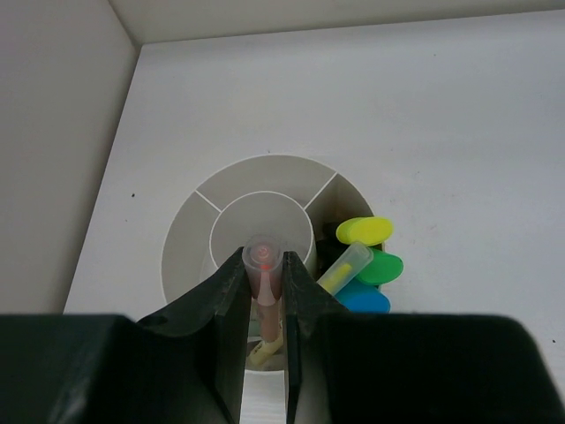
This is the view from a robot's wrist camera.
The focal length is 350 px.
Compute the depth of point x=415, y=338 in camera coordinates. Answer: About 3.2 cm from the camera.
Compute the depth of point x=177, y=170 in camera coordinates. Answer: About 37.9 cm from the camera.
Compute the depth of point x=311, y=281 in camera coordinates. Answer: About 10.5 cm from the camera.
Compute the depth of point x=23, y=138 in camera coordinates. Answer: About 30.4 cm from the camera.
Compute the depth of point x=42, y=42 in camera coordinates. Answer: About 32.6 cm from the camera.
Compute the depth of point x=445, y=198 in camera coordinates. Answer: About 31.9 cm from the camera.
